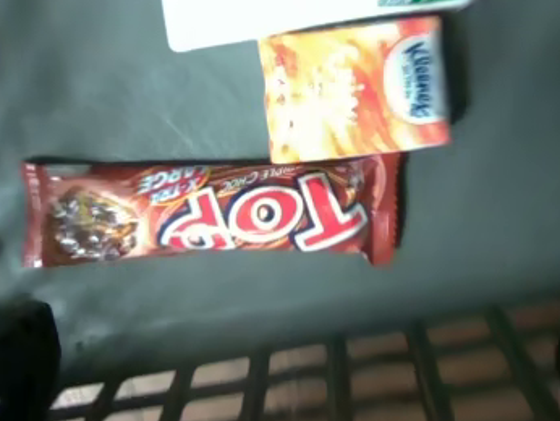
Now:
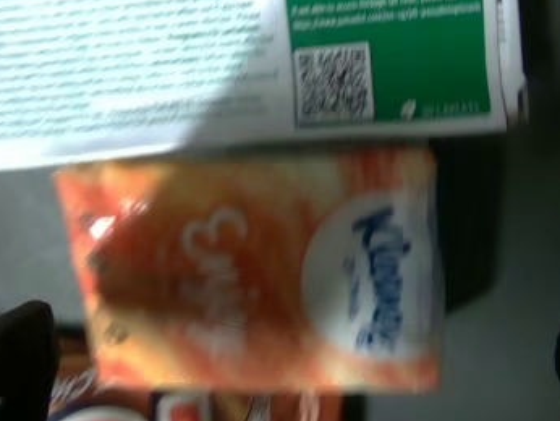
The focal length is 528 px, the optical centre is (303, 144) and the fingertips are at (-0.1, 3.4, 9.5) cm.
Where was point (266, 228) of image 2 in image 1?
[366, 55]
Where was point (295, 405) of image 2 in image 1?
[373, 172]
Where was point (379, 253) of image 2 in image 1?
[418, 64]
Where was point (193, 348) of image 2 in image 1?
[327, 126]
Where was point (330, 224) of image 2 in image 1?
[395, 51]
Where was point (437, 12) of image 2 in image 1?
out of view
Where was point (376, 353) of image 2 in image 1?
[420, 118]
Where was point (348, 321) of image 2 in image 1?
[405, 102]
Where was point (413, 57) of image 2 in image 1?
out of view
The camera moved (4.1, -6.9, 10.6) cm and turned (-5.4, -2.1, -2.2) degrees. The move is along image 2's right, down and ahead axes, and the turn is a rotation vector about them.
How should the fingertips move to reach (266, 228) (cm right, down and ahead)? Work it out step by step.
Match in image 1: (366, 55)
Lens distortion: small
With the camera's turn undone = (366, 55) rotated by (5.4, 2.1, 2.2) degrees = (392, 5)
Parallax in y = 5 - 228 = -223 px
Pixels from centre = 5 - 144 = -139 px
Depth = (focal length * move down - pixels from centre * move ahead) / parallax = (528 * (-6.9) - (-139) * 10.6) / (-223) = (-3643.2 - (-1473.4)) / (-223) = -2169.8 / (-223) = 9.7 cm
Right of the camera = (x - centre x) * depth / focal length = (266 - 303) * 9.7 / 528 = -0.7 cm
Down from the camera = (y - centre y) * depth / focal length = (228 - 144) * 9.7 / 528 = 1.5 cm
From the fingertips = (right, down, depth) - fingertips = (-0.7, 1.5, 9.7) - (-0.1, 3.4, 9.5) = (-0.6, -1.9, 0.2) cm
Between the fingers? maybe
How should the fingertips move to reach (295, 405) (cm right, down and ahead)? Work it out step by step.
Match in image 1: (373, 172)
Lens distortion: small
With the camera's turn undone = (373, 172) rotated by (5.4, 2.1, 2.2) degrees = (393, 125)
Parallax in y = 125 - 405 = -280 px
Pixels from centre = 125 - 144 = -19 px
Depth = (focal length * move down - pixels from centre * move ahead) / parallax = (528 * (-6.9) - (-19) * 10.6) / (-280) = (-3643.2 - (-201.4)) / (-280) = -3441.8 / (-280) = 12.3 cm
Right of the camera = (x - centre x) * depth / focal length = (295 - 303) * 12.3 / 528 = -0.2 cm
Down from the camera = (y - centre y) * depth / focal length = (405 - 144) * 12.3 / 528 = 6.1 cm
From the fingertips = (right, down, depth) - fingertips = (-0.2, 6.1, 12.3) - (-0.1, 3.4, 9.5) = (-0.1, 2.7, 2.8) cm
Between the fingers? no
